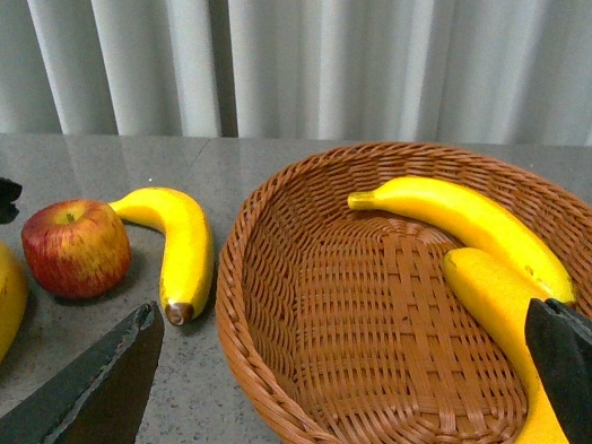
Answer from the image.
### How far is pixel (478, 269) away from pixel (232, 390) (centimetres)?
It comes to 17.9 cm.

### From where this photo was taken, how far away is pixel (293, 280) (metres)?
Roughly 0.337 m.

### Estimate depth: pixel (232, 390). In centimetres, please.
Around 27.2 cm.

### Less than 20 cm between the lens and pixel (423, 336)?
no

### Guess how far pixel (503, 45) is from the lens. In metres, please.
Roughly 0.575 m.

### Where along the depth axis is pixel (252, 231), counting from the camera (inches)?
12.1 in.

